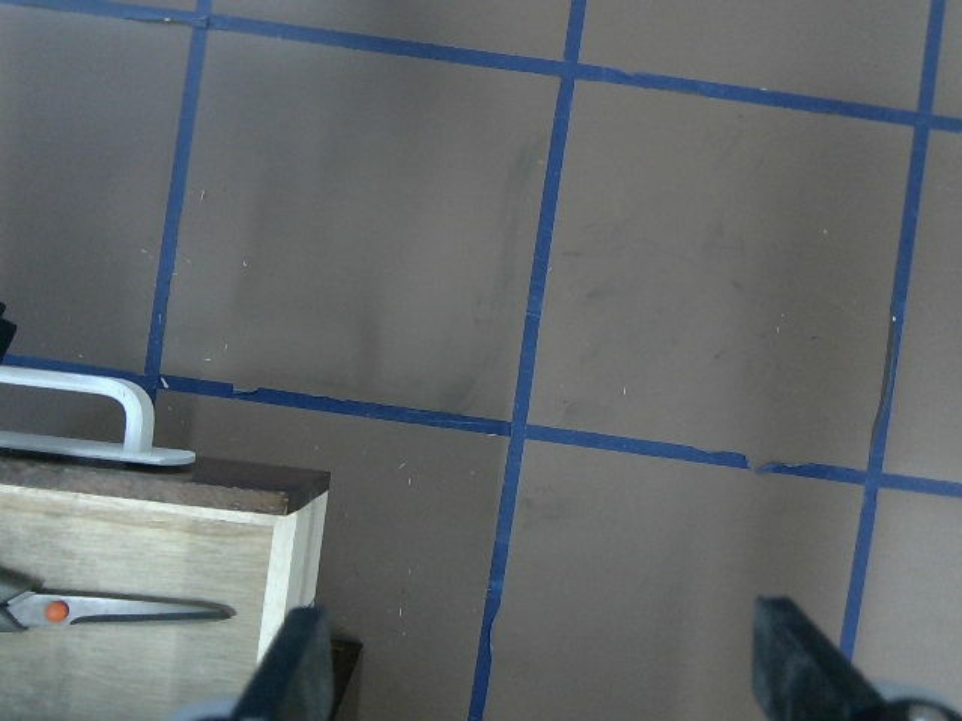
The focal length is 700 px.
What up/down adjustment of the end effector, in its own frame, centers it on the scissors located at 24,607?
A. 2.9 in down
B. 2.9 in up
A
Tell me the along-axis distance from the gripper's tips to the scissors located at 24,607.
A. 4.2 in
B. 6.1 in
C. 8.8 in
B
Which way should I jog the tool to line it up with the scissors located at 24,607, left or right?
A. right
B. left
B
